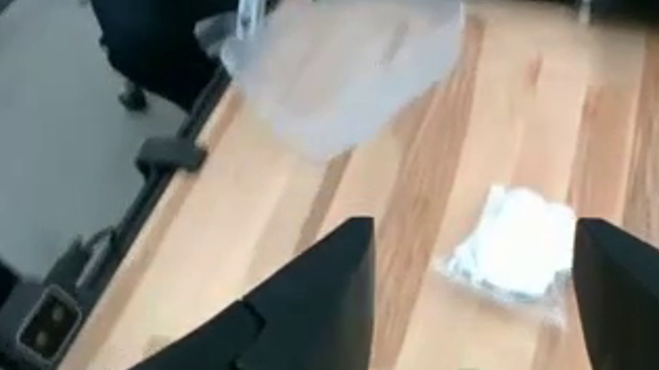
| larger camera distance the point at (511, 230) or the point at (11, 88) | point at (11, 88) |
| larger camera distance the point at (26, 331) or the point at (630, 258) | point at (26, 331) |
| 3D dist the point at (630, 258) to the point at (509, 270) (mm) | 396 |
